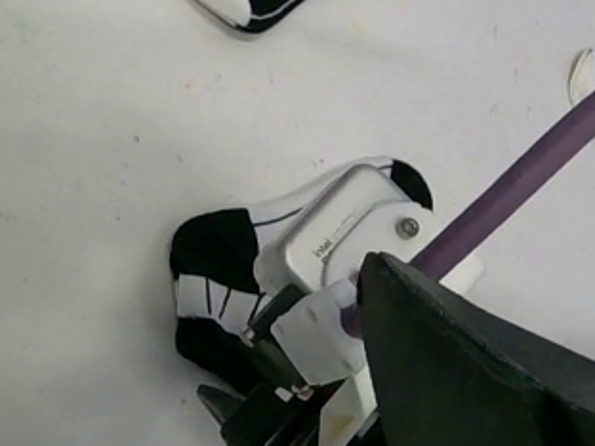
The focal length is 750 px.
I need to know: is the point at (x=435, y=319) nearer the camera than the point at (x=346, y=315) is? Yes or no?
Yes

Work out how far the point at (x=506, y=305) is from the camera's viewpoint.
Approximately 542 mm.

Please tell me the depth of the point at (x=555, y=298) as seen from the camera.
The point at (x=555, y=298) sits about 586 mm away.

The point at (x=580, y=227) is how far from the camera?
Looks like 624 mm.

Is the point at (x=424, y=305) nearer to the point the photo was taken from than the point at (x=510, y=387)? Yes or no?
No

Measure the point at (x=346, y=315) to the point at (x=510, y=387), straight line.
Around 91 mm.

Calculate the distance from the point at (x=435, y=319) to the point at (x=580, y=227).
That's roughly 548 mm.

